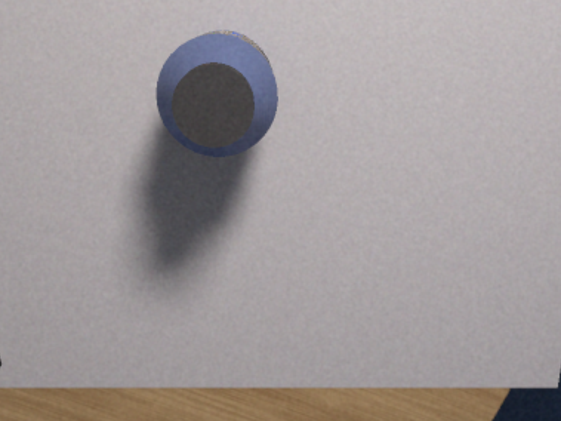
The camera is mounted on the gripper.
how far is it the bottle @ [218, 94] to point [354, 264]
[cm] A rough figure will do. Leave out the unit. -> 16
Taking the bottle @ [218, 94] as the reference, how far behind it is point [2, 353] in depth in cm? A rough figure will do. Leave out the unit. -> 14
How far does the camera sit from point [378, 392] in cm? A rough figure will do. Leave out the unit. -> 41
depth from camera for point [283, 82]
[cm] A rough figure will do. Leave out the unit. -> 36
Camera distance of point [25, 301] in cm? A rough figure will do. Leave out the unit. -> 39
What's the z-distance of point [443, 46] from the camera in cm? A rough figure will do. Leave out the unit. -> 36
